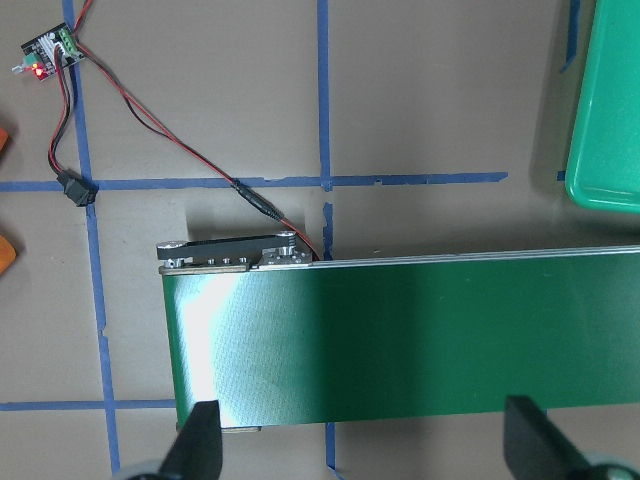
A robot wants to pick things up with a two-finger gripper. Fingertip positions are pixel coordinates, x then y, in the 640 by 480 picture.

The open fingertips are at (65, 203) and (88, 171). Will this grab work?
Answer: Yes

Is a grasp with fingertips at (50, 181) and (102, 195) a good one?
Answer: Yes

